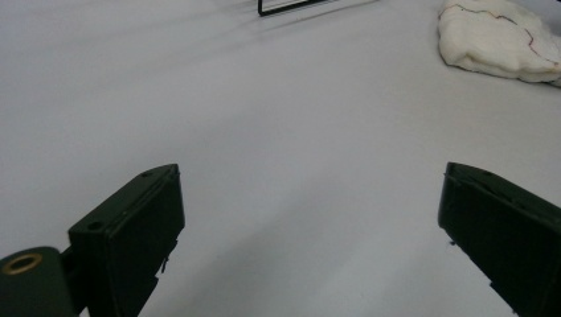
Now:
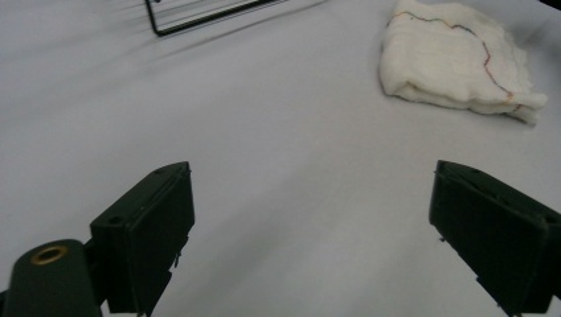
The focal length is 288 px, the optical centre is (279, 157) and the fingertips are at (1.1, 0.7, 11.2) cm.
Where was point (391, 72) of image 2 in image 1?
[452, 46]
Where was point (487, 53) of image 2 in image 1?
[530, 36]
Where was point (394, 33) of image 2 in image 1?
[450, 19]
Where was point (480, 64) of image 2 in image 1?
[526, 44]
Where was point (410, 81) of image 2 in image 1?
[469, 52]
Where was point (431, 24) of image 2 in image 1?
[479, 15]
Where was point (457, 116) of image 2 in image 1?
[508, 84]
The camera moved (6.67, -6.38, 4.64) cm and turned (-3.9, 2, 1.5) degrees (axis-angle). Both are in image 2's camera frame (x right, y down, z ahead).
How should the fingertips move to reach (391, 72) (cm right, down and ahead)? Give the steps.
Same point in image 1: (452, 46)
Lens distortion: small
Corrected for the turn = (452, 46) rotated by (3.9, -2, -1.5) degrees = (440, 21)
Parallax in y = 21 - 72 = -51 px
Pixels from centre = 21 - 157 = -136 px
Depth = (focal length · move down - pixels from centre · move ahead) / parallax = (288 · (-6.38) - (-136) · 4.64) / (-51) = (-1837.44 - (-631.04)) / (-51) = -1206.4 / (-51) = 23.7 cm
Right of the camera = (x - centre x) · depth / focal length = (391 - 279) · 23.7 / 288 = 9.2 cm
Down from the camera = (y - centre y) · depth / focal length = (72 - 157) · 23.7 / 288 = -7.0 cm
Offset = (right, down, depth) - fingertips = (9.2, -7.0, 23.7) - (1.1, 0.7, 11.2) = (8.1, -7.7, 12.5) cm
Between the fingers? no
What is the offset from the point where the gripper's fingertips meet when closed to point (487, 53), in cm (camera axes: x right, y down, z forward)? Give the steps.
Same point in image 1: (530, 36)
Lens distortion: small
Corrected for the turn = (530, 36) rotated by (3.9, -2, -1.5) degrees = (517, 10)
Parallax in y = 10 - 53 = -43 px
Pixels from centre = 10 - 157 = -147 px
Depth = (focal length · move down - pixels from centre · move ahead) / parallax = (288 · (-6.38) - (-147) · 4.64) / (-43) = (-1837.44 - (-682.08)) / (-43) = -1155.36 / (-43) = 26.9 cm
Right of the camera ≈ 19.7 cm
Down from the camera ≈ -10.0 cm
Offset = (right, down, depth) - fingertips = (19.7, -10.0, 26.9) - (1.1, 0.7, 11.2) = (18.6, -10.7, 15.7) cm
Between the fingers? no
